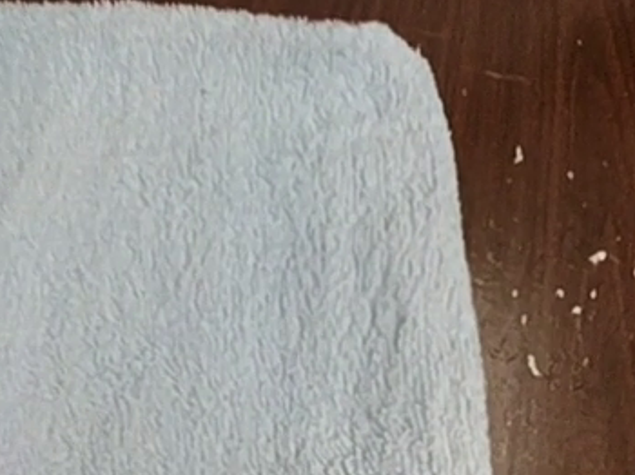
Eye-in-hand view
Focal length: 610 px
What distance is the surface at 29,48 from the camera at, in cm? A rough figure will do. 16 cm
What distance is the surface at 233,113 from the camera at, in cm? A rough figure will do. 16 cm
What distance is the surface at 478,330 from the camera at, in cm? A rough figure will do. 16 cm
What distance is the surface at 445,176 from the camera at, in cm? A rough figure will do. 17 cm
